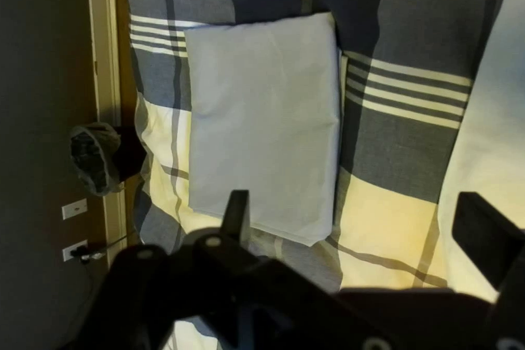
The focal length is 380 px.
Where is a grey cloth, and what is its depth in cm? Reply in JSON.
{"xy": [264, 78], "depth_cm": 36.1}
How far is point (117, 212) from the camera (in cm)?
190.8
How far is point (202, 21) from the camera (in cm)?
38.9
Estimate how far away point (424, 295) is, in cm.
9.5
